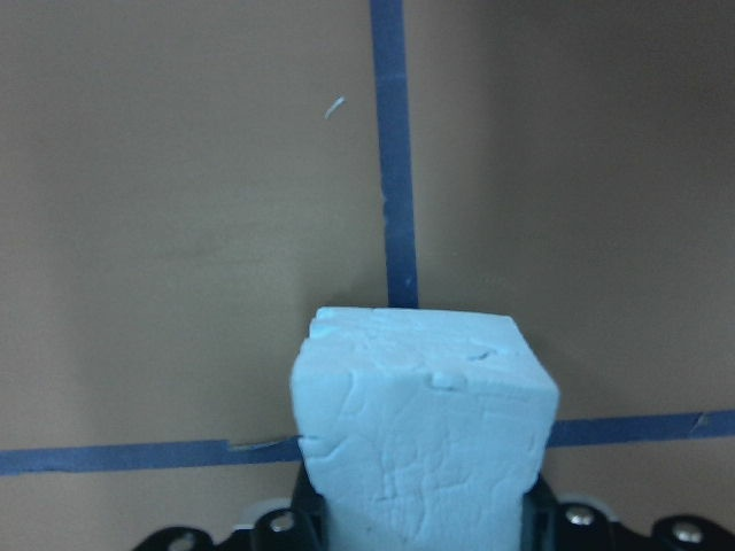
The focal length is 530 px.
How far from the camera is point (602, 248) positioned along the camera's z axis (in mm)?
175

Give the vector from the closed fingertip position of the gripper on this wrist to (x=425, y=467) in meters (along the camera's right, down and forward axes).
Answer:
(0.001, -0.012, -0.033)

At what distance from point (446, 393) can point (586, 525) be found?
0.038 meters

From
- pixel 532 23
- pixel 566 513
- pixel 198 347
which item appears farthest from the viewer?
pixel 198 347

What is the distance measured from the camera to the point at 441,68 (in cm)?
16.5

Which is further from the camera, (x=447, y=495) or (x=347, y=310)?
(x=347, y=310)

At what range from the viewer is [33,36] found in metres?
0.165

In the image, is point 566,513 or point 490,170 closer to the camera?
point 566,513

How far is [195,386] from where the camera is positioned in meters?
0.186

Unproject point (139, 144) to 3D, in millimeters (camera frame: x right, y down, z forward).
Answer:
(-74, -43, 171)

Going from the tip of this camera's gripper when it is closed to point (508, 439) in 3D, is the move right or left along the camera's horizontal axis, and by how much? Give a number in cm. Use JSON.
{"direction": "right", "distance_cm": 2.0}

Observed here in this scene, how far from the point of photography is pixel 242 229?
0.576ft

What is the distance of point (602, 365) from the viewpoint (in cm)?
18.3

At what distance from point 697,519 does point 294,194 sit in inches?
5.32

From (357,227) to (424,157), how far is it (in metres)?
0.031

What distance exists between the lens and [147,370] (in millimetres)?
185

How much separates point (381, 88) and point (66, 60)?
99mm

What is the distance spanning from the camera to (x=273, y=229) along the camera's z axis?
17.5 cm

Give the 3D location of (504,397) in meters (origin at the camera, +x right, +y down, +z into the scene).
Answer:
(0.031, 0.028, 0.123)

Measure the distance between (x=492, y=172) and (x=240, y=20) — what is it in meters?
0.091

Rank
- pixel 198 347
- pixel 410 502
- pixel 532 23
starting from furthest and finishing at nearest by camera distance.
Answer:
pixel 198 347
pixel 532 23
pixel 410 502

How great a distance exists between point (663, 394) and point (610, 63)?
112 mm

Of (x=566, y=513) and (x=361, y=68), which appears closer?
(x=566, y=513)

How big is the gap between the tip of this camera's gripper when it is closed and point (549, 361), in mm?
61

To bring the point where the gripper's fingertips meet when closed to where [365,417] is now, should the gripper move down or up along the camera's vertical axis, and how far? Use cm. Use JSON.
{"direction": "up", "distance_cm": 2.5}

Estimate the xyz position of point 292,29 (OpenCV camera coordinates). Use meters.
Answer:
(-0.024, -0.077, 0.164)

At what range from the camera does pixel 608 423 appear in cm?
18.7
